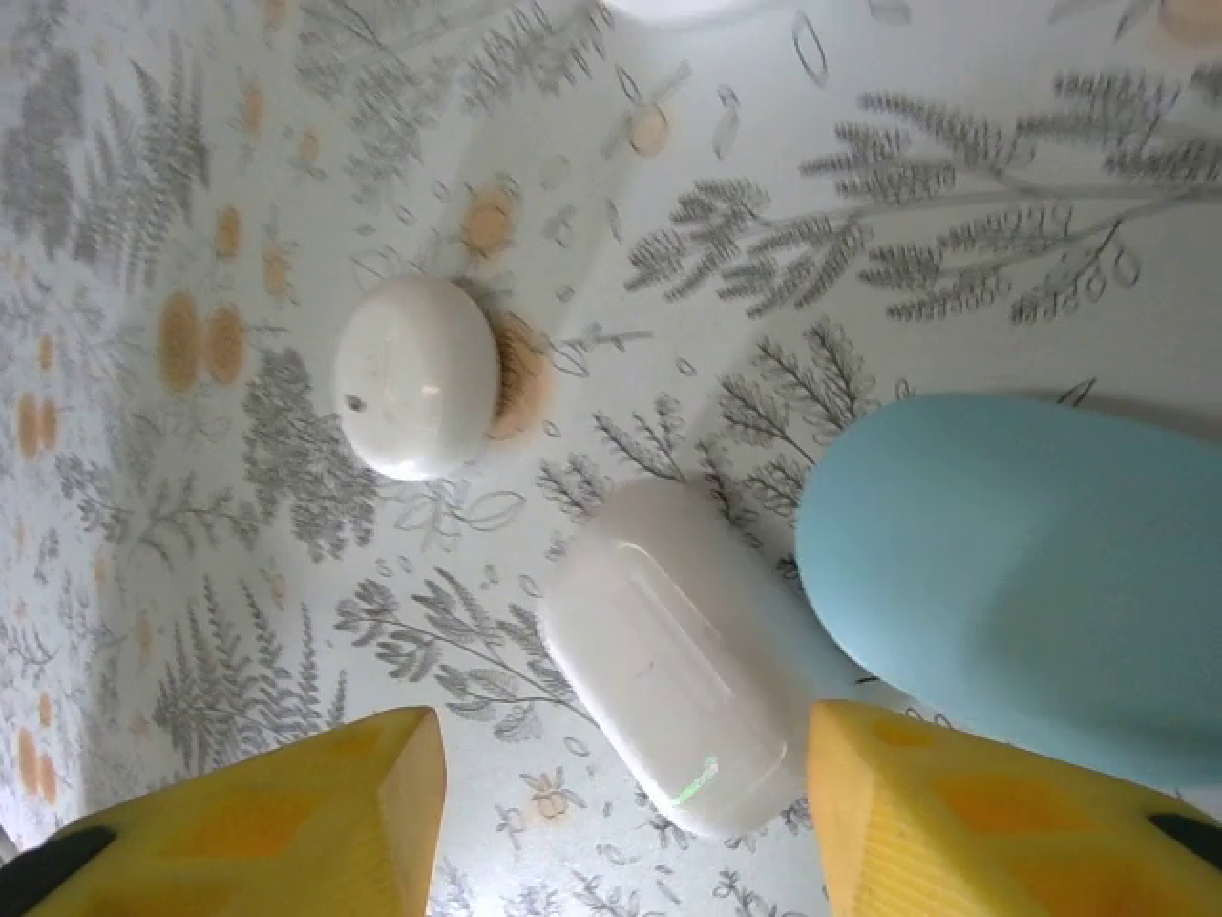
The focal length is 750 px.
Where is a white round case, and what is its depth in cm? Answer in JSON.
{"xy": [417, 375], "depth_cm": 16.4}
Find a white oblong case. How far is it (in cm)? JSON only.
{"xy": [667, 660], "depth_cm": 12.2}
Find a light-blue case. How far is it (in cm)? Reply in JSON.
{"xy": [1032, 574], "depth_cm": 8.7}
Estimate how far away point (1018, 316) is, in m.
0.108
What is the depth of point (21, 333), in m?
0.431
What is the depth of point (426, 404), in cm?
16.4
